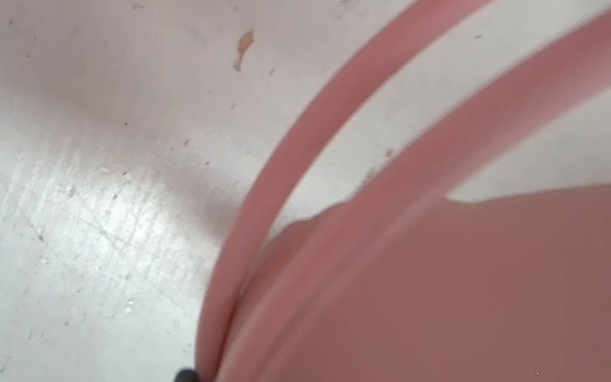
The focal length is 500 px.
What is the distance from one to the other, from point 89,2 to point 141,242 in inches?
2.69

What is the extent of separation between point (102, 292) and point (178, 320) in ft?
0.087

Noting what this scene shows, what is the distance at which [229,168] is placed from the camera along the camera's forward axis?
15.0cm

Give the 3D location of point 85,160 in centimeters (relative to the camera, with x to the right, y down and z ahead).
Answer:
(-6.3, -0.8, 13.5)

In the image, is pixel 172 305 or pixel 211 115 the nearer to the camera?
pixel 211 115

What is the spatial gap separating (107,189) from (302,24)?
0.236 feet

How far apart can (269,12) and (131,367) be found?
0.378 ft

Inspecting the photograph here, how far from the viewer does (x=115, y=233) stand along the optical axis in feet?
0.482

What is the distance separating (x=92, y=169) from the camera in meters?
0.137

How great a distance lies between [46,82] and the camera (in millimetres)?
124

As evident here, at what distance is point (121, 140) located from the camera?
0.448ft

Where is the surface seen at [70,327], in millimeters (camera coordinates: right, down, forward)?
(-75, 40, 154)

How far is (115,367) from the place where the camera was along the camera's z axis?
0.165 metres

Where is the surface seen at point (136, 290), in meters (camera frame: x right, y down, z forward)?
(-0.054, 0.029, 0.156)

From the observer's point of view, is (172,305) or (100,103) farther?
(172,305)

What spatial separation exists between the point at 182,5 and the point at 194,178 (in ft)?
0.157

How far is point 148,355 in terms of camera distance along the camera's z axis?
16.7 centimetres

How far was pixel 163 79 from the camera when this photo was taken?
0.134m

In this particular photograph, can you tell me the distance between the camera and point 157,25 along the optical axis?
0.418ft
